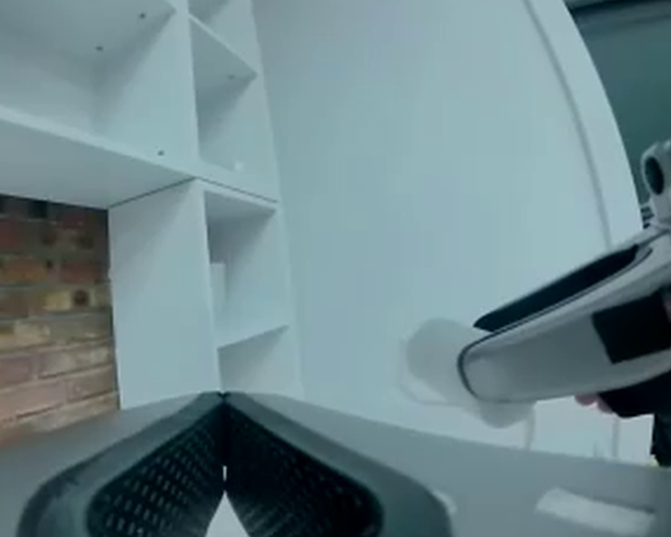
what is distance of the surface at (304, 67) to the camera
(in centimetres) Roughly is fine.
106 centimetres
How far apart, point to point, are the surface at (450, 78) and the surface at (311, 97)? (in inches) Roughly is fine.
17 inches
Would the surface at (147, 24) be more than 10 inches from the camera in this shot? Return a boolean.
true
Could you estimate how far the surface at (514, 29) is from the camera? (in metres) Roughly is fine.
0.89 metres
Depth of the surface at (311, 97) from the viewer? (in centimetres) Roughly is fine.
105 centimetres
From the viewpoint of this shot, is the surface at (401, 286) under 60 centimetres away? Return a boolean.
false
